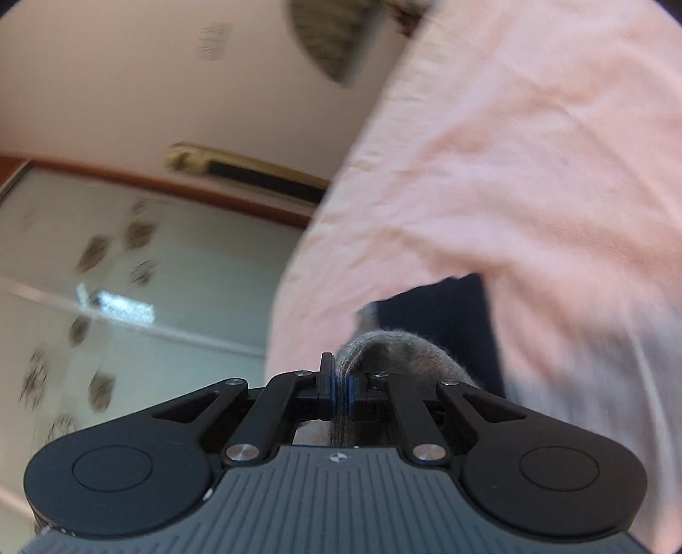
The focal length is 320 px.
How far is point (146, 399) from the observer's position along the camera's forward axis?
0.845 meters

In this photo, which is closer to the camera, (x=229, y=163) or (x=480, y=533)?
(x=480, y=533)

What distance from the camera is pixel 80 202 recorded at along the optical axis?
1172 mm

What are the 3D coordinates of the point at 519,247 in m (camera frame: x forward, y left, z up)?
(0.158, -0.103, 0.021)

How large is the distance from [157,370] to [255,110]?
1.090 m

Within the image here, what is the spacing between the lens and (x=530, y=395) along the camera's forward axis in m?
0.131

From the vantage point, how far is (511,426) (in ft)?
0.197

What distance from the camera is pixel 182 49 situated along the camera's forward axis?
903mm

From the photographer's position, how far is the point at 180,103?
1.101 m

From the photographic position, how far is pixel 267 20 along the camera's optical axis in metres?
0.860

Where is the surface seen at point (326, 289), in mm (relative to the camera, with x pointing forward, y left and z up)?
(490, 18, -6)

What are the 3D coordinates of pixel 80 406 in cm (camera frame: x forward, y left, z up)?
(71.2, 83.3, -39.2)

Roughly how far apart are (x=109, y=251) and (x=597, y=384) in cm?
151.9

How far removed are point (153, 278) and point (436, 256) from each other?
4.036ft

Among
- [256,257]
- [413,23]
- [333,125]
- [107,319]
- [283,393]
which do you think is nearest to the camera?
[283,393]

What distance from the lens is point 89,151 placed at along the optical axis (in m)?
1.176

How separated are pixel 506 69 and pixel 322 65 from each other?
1089 mm

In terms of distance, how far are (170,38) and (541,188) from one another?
1424 millimetres

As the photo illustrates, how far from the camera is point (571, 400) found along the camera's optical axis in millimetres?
107

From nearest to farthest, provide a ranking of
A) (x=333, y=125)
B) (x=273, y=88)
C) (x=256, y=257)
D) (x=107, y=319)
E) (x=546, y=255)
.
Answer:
1. (x=546, y=255)
2. (x=107, y=319)
3. (x=273, y=88)
4. (x=333, y=125)
5. (x=256, y=257)

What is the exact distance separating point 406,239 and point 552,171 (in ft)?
0.541

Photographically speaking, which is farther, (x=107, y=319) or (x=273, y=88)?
(x=273, y=88)

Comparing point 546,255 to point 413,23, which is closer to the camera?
point 546,255
